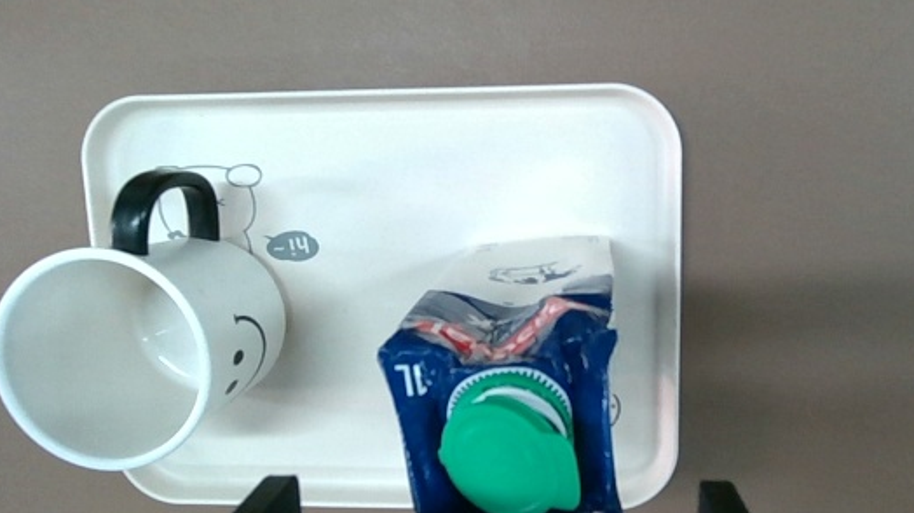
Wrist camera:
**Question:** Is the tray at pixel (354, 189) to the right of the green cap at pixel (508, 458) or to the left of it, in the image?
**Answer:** Left.

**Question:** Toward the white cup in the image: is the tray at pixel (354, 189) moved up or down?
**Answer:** Down.

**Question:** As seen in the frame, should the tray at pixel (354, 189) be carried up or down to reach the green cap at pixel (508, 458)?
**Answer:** Down.

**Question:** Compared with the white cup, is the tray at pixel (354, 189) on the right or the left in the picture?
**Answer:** Right.

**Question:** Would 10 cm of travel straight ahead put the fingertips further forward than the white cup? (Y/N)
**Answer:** N.

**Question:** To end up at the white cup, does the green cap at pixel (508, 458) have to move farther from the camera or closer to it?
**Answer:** Farther.

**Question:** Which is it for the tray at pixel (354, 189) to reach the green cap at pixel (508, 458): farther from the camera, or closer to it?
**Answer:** Closer.

